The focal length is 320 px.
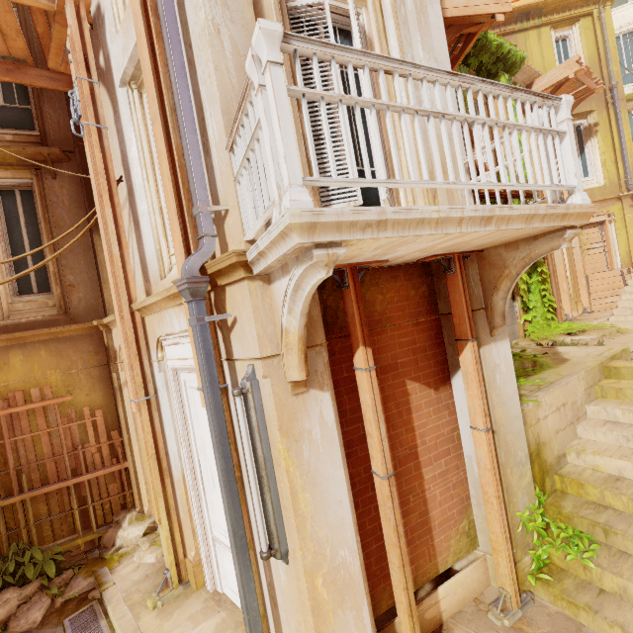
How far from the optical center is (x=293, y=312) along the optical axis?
2549 millimetres

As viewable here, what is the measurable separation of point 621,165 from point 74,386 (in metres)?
20.5

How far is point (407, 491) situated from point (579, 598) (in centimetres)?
220

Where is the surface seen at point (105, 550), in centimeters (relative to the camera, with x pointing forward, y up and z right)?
(614, -454, -409)

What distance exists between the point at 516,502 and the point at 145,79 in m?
6.54

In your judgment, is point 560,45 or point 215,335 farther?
point 560,45

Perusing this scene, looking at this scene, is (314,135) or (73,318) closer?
(314,135)

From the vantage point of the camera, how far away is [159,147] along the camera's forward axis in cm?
323

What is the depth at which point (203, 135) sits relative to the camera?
3.23 m

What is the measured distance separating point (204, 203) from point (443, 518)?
467 cm

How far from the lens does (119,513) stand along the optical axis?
21.8 feet

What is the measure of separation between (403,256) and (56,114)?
837 centimetres

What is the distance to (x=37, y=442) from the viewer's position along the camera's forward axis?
620 centimetres

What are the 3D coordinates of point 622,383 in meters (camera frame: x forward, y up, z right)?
(5.65, -1.19, 5.46)

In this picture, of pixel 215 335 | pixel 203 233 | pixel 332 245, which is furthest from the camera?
pixel 215 335

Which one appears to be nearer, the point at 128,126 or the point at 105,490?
the point at 128,126

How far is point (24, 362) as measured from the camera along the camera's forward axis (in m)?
6.20

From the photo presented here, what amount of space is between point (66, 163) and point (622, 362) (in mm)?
12057

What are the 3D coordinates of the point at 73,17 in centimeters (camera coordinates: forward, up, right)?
(487, 460, -373)

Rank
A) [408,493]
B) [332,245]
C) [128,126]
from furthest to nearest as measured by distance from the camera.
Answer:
1. [128,126]
2. [408,493]
3. [332,245]

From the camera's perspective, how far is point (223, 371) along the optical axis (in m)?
3.30

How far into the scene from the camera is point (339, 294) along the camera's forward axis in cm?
362

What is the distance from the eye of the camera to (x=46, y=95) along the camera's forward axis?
22.4 ft
